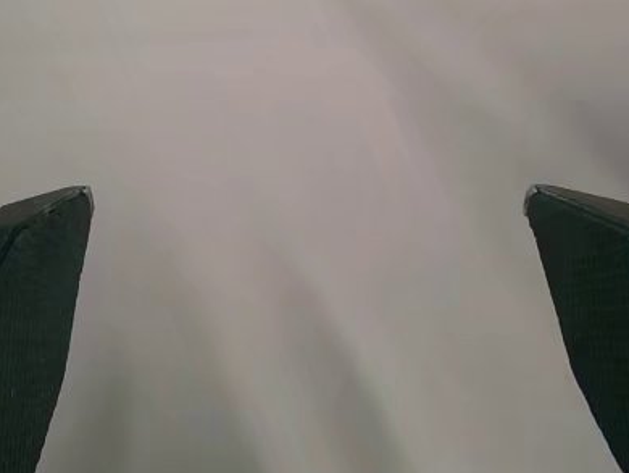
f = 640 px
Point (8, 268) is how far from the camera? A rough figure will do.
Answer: Approx. 3 inches
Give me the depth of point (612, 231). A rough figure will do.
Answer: Approx. 3 inches
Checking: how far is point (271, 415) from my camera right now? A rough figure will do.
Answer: Approx. 8 inches
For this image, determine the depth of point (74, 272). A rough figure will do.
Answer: Approx. 4 inches
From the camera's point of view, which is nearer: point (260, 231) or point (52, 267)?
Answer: Point (52, 267)
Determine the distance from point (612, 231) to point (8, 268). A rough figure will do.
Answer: Approx. 3 inches
